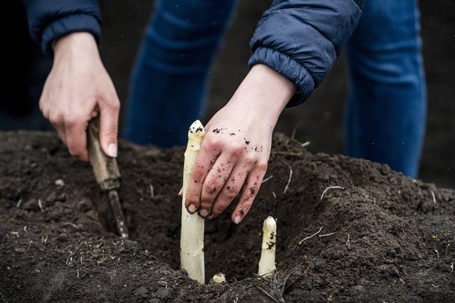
- range to the wooden knife handle at pixel (101,158): 120.3 centimetres
- the spot at (99,202) or the elasticated cuff at pixel (285,71) farther away: The spot at (99,202)
- camera-to-white asparagus spear at pixel (194,219) distance: 104.3 centimetres
- the spot at (405,239) depth value: 104.0 centimetres
- the spot at (303,71) distance from viewpoint: 104.4 centimetres
- the spot at (199,173) depth value: 99.5 centimetres
